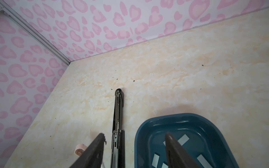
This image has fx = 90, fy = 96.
With respect to the gripper, is the blue tray at pixel x=140, y=139 located on the left or on the right? Right
Along the gripper's pointing direction, would the blue tray at pixel x=140, y=139 lie beyond a 100 millimeters advance? No
